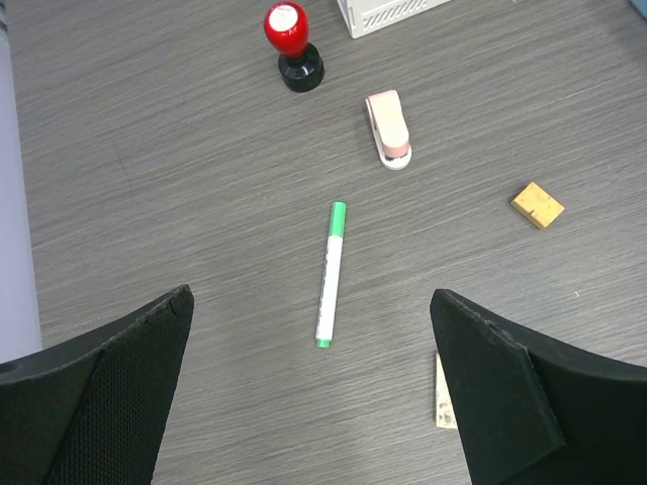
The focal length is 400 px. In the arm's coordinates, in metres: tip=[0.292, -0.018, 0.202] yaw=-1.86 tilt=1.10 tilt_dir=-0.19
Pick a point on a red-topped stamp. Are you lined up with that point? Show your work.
Red-topped stamp: pixel (291, 45)
Going straight down, the gripper lands at: (363, 314)
Offset right in the picture ~ -0.045 m
Offset up in the picture ~ 0.212 m
Picture right, in the arm's axes = (cos(yaw), sin(yaw)) = (cos(-1.86), sin(-1.86)) = (-0.285, -0.958)
Picture up, in the arm's axes = (-sin(yaw), cos(yaw)) = (0.958, -0.285)
Move = offset right * picture right + offset up * picture up = -0.045 * (-0.285, -0.958) + 0.212 * (0.958, -0.285) = (0.216, -0.017) m
New position = tip + move = (0.292, -0.018) + (0.216, -0.017) = (0.508, -0.035) m
Length of the move = sqrt(0.216**2 + (-0.017)**2) = 0.217 m
Lined up (within 0.02 m)? 0.217 >= 0.02, so no
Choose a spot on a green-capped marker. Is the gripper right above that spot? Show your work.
Green-capped marker: pixel (330, 273)
Going straight down, the gripper lands at: (363, 314)
Offset right in the picture ~ -0.026 m
Offset up in the picture ~ 0.034 m
Picture right, in the arm's axes = (cos(yaw), sin(yaw)) = (cos(-1.86), sin(-1.86)) = (-0.285, -0.958)
Picture up, in the arm's axes = (-sin(yaw), cos(yaw)) = (0.958, -0.285)
Move = offset right * picture right + offset up * picture up = -0.026 * (-0.285, -0.958) + 0.034 * (0.958, -0.285) = (0.040, 0.015) m
New position = tip + move = (0.292, -0.018) + (0.040, 0.015) = (0.332, -0.003) m
Length of the move = sqrt(0.040**2 + 0.015**2) = 0.043 m
Lined up (within 0.02 m)? 0.043 >= 0.02, so no
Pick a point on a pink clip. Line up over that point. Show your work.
Pink clip: pixel (388, 128)
Going straight down, the gripper lands at: (363, 314)
Offset right in the picture ~ 0.028 m
Offset up in the picture ~ 0.143 m
Picture right, in the arm's axes = (cos(yaw), sin(yaw)) = (cos(-1.86), sin(-1.86)) = (-0.285, -0.958)
Picture up, in the arm's axes = (-sin(yaw), cos(yaw)) = (0.958, -0.285)
Move = offset right * picture right + offset up * picture up = 0.028 * (-0.285, -0.958) + 0.143 * (0.958, -0.285) = (0.129, -0.068) m
New position = tip + move = (0.292, -0.018) + (0.129, -0.068) = (0.421, -0.086) m
Length of the move = sqrt(0.129**2 + (-0.068)**2) = 0.146 m
Lined up before the move (within 0.02 m)? 0.146 >= 0.02, so no
